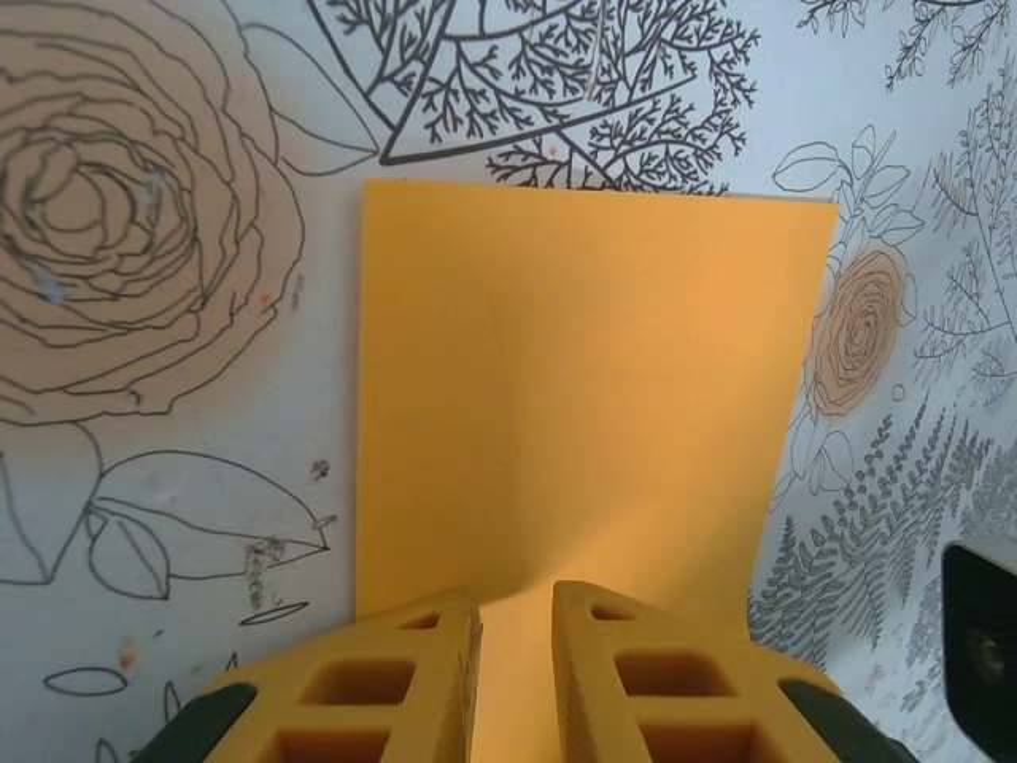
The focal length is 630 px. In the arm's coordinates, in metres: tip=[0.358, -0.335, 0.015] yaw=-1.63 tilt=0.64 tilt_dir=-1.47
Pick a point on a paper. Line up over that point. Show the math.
Paper: pixel (580, 358)
Spot straight below the gripper: (502, 604)
Error right in the image: about 0.014 m
Error up in the image: about 0.037 m
Image right, in the arm's axes = (cos(yaw), sin(yaw)) = (cos(-1.63), sin(-1.63)) = (-0.059, -0.998)
Image up, in the arm's axes = (-sin(yaw), cos(yaw)) = (0.998, -0.059)
Move = error right * image right + error up * image up = 0.014 * (-0.059, -0.998) + 0.037 * (0.998, -0.059) = (0.036, -0.016) m
Goal = tip + move = (0.358, -0.335) + (0.036, -0.016) = (0.394, -0.351) m
Distance to move = sqrt(0.036^2 + (-0.016)^2) = 0.039 m
Lined up before the move (within 0.02 m)? 0.039 >= 0.02, so no
